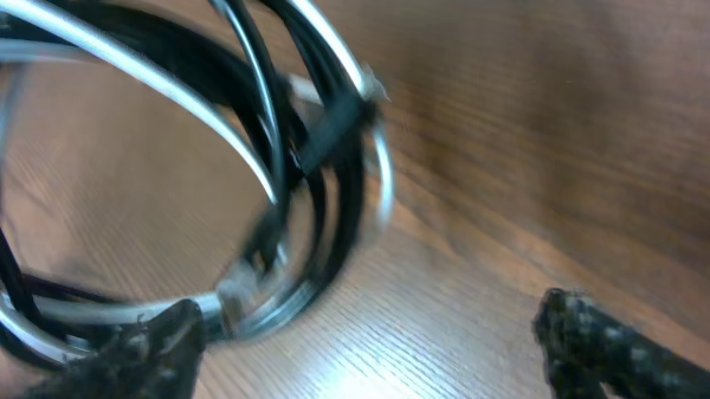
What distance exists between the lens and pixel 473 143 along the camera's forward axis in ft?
0.790

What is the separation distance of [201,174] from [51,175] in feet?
0.869

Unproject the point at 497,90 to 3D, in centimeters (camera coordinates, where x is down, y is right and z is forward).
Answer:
(-7.0, 9.1, 24.2)

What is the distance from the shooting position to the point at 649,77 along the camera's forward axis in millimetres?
205

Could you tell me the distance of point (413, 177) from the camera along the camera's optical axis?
25.4 cm

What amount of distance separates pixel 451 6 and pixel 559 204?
0.530 feet

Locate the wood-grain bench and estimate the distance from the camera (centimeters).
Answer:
(554, 124), 22.2 centimeters

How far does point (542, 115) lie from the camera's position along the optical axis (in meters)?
0.226

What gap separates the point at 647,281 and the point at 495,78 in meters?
0.143

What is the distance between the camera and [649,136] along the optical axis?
0.198 meters

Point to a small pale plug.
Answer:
(241, 278)

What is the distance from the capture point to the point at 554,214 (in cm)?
21.0

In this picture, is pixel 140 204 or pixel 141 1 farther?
pixel 141 1

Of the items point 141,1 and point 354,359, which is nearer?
point 354,359

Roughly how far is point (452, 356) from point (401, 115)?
0.159 metres

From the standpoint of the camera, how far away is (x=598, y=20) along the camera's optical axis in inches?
8.84

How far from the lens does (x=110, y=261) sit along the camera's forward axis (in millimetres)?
378

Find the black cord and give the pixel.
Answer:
(252, 49)

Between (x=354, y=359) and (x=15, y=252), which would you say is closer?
(x=354, y=359)

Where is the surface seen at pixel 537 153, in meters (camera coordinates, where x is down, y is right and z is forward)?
(-0.027, 0.107, 0.222)
